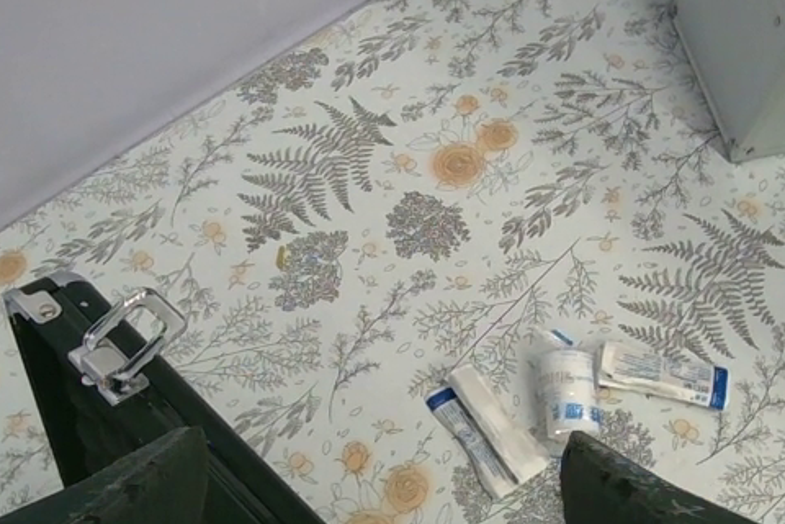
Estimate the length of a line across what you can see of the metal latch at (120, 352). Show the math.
Real span ≈ 3.8 cm
Opposite edges: (94, 386), (164, 298)
Span in the image = √((164 − 94)² + (386 − 298)²) = 112 px
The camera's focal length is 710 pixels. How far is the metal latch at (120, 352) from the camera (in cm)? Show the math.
Depth = focal length × real span ÷ span in the image = 710 × 3.8 ÷ 112 = 24.1 cm
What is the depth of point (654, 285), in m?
0.490
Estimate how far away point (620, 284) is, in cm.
49.3
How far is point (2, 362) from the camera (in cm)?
50.6
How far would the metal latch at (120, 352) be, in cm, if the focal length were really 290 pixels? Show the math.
Depth = focal length × real span ÷ span in the image = 290 × 3.8 ÷ 112 = 9.8 cm
